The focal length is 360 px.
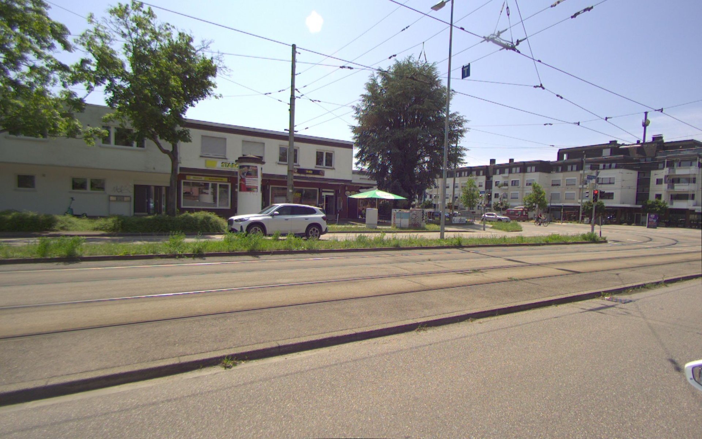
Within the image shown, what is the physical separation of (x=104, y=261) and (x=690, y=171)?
85063 mm

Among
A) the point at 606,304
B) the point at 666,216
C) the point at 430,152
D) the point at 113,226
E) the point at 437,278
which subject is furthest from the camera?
the point at 666,216

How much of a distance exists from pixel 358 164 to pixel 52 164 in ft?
98.7

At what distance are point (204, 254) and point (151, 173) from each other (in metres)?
19.6

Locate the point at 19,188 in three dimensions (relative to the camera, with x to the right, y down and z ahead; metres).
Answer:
(-20.75, -2.03, 22.33)

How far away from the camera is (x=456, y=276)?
8.24 m

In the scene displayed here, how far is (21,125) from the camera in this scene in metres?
17.6

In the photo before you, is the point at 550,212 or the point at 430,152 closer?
the point at 430,152

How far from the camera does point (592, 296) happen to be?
281 inches

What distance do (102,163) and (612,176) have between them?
79.0m

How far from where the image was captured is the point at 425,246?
1391 cm

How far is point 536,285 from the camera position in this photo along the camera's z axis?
24.6ft

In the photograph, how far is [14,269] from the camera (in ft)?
23.7

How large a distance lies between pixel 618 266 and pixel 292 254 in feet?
31.7

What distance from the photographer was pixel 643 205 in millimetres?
63898

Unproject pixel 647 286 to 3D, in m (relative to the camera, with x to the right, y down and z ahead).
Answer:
(6.80, 1.42, 8.33)

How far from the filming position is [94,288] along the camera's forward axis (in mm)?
5996

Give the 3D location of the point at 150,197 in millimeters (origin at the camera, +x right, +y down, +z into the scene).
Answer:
(-14883, -1756, 26428)

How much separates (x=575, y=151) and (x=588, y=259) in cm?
7708

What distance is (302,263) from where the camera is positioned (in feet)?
30.7

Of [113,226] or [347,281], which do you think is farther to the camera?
[113,226]

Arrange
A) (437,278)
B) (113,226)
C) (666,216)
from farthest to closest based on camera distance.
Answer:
1. (666,216)
2. (113,226)
3. (437,278)

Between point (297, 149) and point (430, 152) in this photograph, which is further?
point (430, 152)
